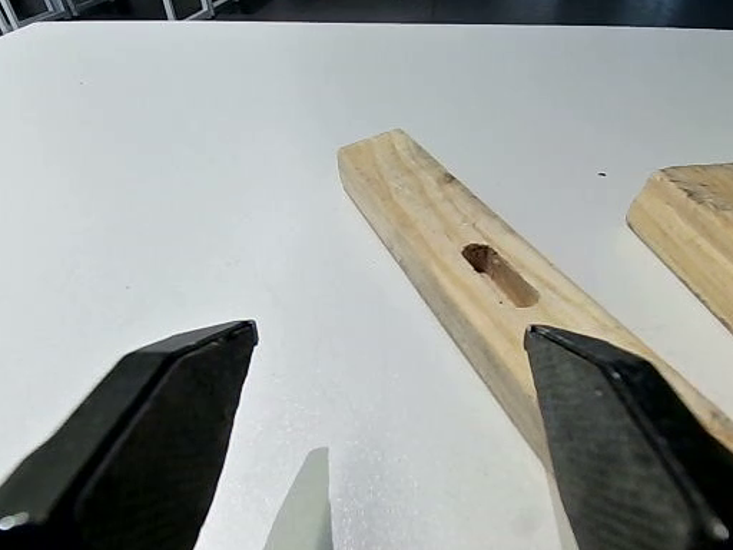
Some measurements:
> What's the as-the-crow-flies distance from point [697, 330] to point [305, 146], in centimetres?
~20.6 cm
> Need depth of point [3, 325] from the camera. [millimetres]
I'd say 161 mm.
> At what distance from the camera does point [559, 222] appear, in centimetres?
The depth is 18.8 cm.
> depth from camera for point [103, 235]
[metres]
It's about 0.199 m away.
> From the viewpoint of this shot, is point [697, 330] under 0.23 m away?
Yes
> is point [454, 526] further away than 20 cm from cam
No
